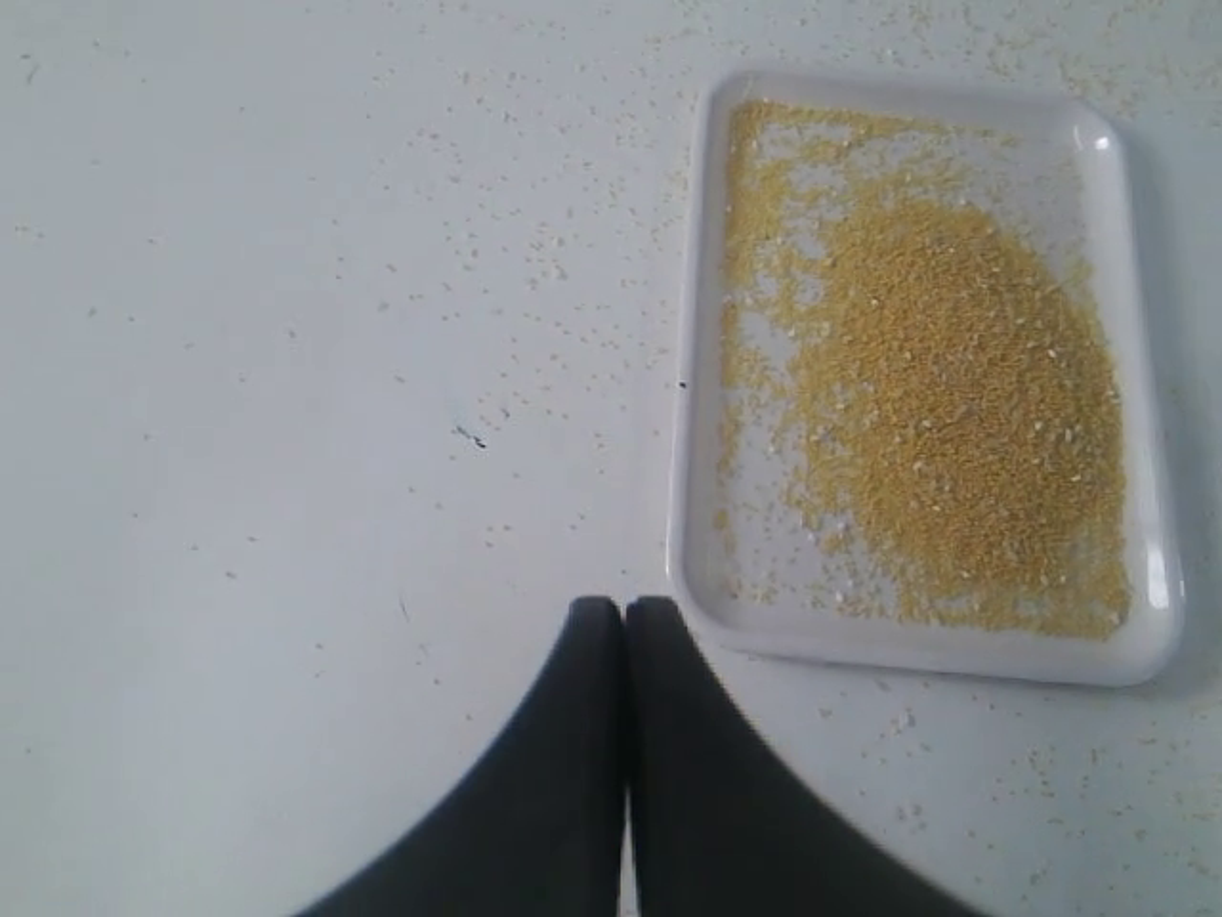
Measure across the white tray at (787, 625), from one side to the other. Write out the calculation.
Actual size ≈ 19.3 cm
Edges: (681, 359), (1152, 390)
Size in pixels = √((1152 - 681)² + (390 - 359)²) = 472 px
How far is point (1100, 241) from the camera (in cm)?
41.4
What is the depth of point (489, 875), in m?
0.063
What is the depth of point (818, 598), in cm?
35.2
